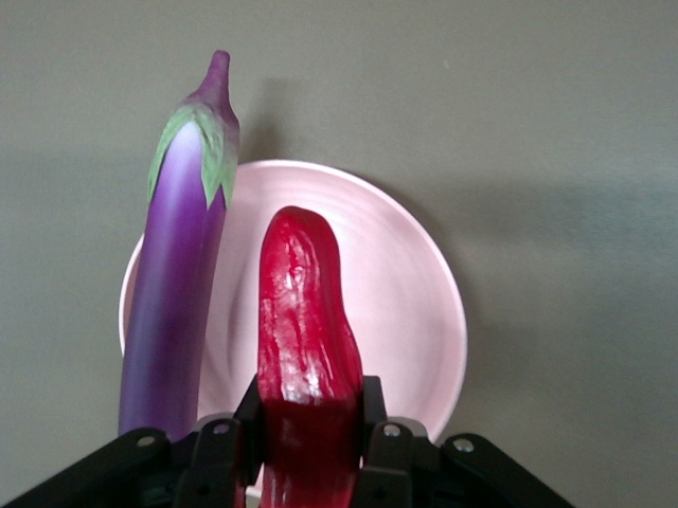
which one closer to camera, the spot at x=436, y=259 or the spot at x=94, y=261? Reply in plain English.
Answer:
It's the spot at x=436, y=259.
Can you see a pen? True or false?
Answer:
false
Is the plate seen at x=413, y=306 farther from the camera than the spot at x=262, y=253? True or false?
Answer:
true
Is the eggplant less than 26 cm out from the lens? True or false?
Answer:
true
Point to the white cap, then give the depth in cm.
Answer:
There isn't a white cap in this view.
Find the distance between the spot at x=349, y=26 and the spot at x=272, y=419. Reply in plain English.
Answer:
Estimated: 20.4 cm.
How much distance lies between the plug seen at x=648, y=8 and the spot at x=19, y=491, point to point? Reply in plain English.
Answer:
There isn't a plug in this view.
